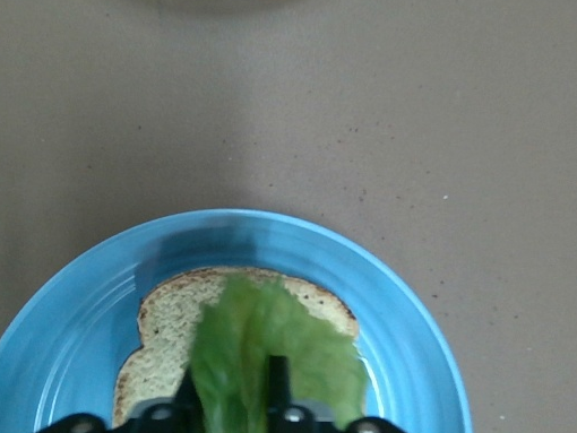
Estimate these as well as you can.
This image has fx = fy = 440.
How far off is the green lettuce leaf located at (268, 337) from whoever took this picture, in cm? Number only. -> 15.5
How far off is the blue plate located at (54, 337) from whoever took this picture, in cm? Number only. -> 16.5
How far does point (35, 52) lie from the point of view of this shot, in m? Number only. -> 0.193
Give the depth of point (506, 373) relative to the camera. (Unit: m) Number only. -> 0.214
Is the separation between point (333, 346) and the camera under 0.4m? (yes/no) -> yes
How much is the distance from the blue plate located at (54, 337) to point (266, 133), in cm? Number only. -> 12.5
